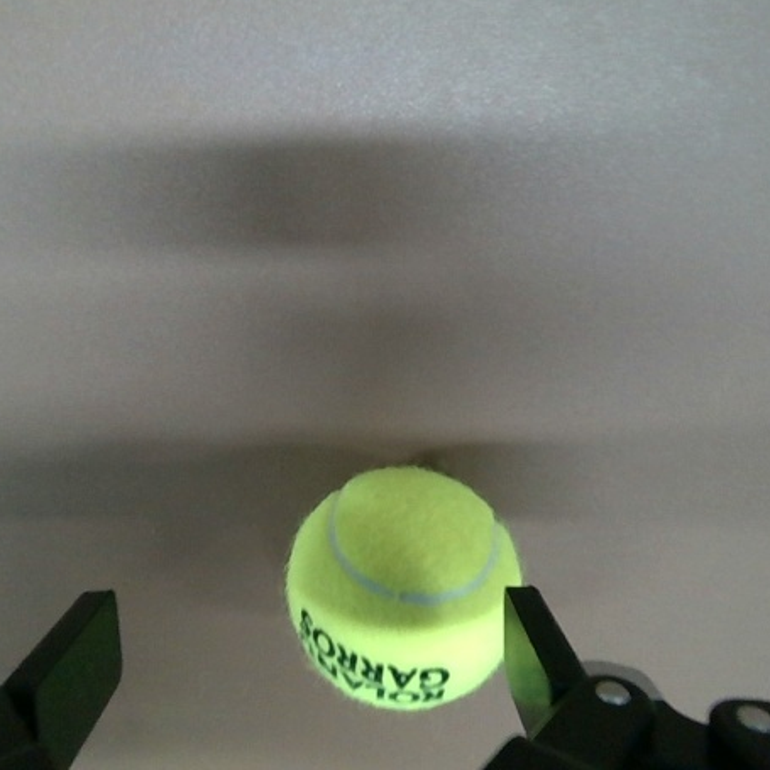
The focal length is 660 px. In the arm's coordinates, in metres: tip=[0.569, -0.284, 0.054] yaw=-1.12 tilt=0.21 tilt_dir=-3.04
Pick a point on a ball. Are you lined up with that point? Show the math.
Ball: at (405, 588)
Spot straight below the gripper: (319, 571)
Error right in the picture ≈ 0.023 m
Error up in the picture ≈ 0.001 m
Picture right, in the arm's axes = (cos(yaw), sin(yaw)) = (cos(-1.12), sin(-1.12)) = (0.436, -0.900)
Picture up, in the arm's axes = (-sin(yaw), cos(yaw)) = (0.900, 0.436)
Move = error right × picture right + error up × picture up = 0.023 × (0.436, -0.900) + 0.001 × (0.900, 0.436) = (0.011, -0.020) m
Goal = tip + move = (0.569, -0.284) + (0.011, -0.020) = (0.580, -0.304) m
Length of the move = √(0.011² + (-0.020)²) = 0.023 m
Lined up (within 0.02 m)? 0.023 ≥ 0.02, so no
